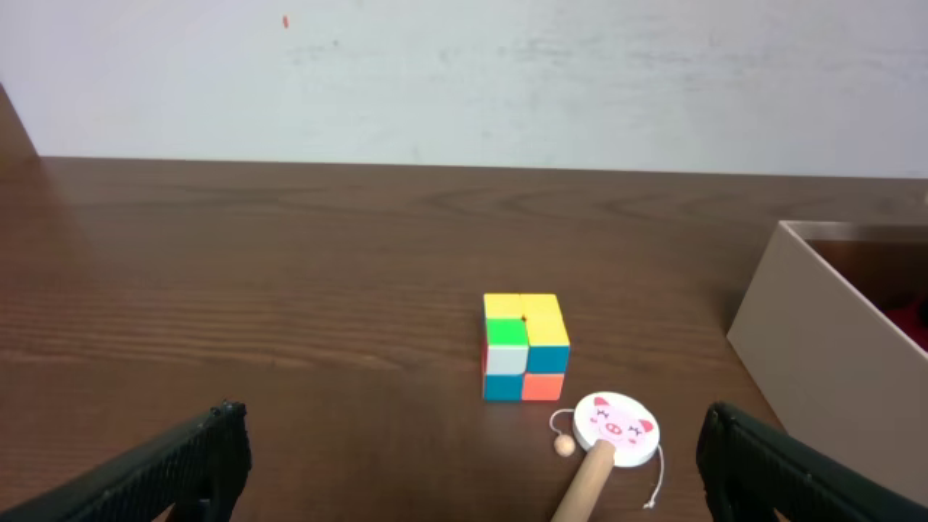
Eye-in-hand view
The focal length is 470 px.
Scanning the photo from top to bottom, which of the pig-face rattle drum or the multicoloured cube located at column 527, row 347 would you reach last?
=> The pig-face rattle drum
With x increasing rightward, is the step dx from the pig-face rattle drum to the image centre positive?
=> No
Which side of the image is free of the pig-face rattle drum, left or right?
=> Left
